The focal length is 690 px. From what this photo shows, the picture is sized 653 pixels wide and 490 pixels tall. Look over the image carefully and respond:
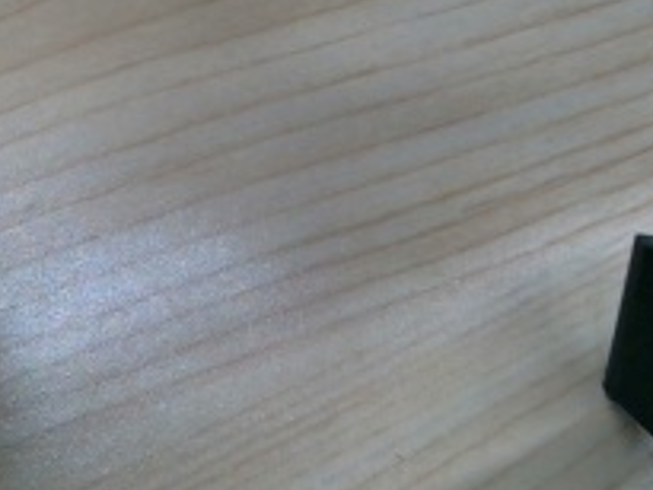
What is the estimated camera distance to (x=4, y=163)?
11.0 cm

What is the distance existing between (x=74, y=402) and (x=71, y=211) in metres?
0.032

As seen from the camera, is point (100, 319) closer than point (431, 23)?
Yes

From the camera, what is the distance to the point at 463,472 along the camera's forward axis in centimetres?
10.2

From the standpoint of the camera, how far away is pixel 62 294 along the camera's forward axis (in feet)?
0.336

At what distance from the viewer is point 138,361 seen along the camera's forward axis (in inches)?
3.94

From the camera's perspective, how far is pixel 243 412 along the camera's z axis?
0.100 metres

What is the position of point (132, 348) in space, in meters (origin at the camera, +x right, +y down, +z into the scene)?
(-0.029, 0.016, 0.101)

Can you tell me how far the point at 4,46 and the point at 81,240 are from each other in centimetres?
4.5

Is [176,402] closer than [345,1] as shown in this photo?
Yes

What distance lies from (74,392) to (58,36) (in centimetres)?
6.9

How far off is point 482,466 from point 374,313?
2.6 cm

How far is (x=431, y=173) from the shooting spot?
12.3 cm

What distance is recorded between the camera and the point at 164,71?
124mm

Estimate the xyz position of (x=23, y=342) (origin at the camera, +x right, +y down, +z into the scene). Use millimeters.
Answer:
(-45, 15, 98)

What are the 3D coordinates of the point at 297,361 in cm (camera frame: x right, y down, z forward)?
(-0.5, 1.7, 10.4)

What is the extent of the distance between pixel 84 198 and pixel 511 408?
0.073 meters

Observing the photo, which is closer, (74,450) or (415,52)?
(74,450)

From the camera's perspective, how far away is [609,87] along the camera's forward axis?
0.139 m

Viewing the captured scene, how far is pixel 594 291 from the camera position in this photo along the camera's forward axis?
11.8cm

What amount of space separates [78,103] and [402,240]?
2.42 inches
